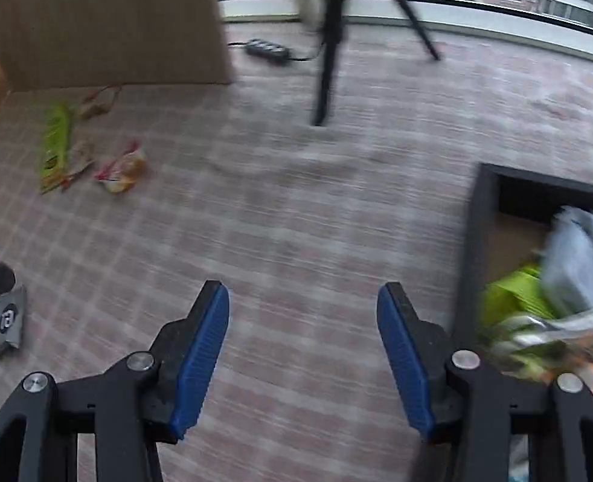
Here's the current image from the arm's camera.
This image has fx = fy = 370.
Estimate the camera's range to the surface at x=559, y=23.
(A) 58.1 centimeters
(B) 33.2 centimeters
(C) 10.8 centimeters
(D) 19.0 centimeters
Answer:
B
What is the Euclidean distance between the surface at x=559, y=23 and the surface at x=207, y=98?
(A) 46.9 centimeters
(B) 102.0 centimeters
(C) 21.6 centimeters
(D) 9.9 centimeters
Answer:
A
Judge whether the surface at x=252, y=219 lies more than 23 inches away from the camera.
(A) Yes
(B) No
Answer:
B
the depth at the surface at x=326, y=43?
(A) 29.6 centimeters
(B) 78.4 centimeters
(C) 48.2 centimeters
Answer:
A
